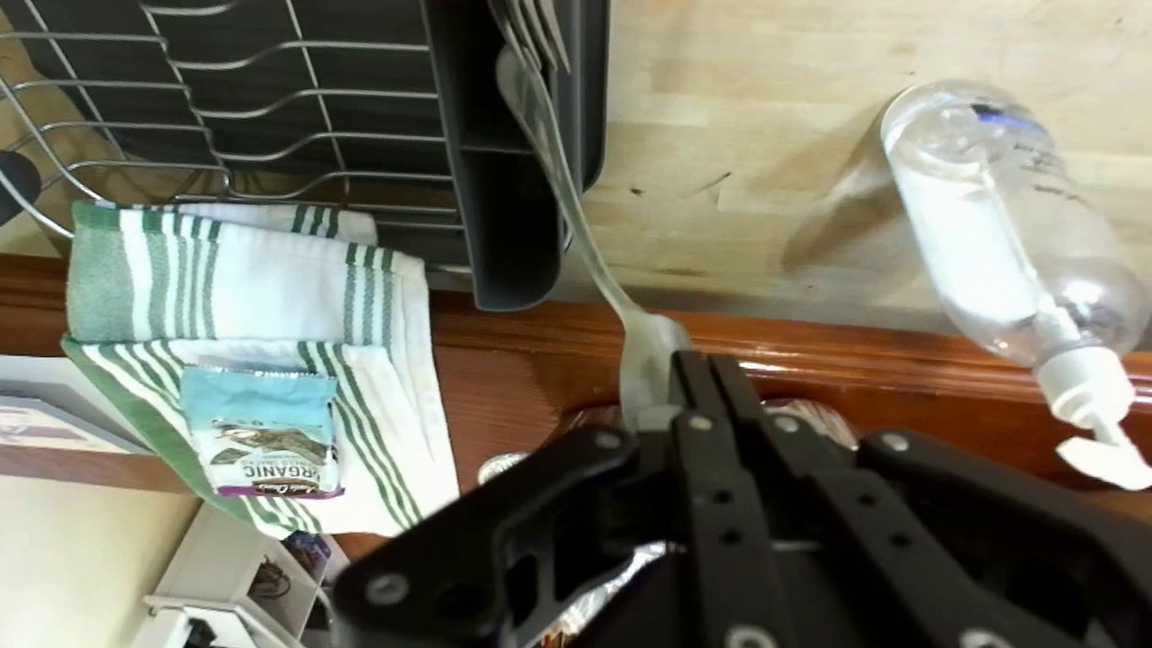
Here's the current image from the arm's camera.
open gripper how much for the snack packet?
9.2 cm.
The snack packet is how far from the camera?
42.7 cm.
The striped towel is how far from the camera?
41.7 cm.
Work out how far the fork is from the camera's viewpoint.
26.9 cm.
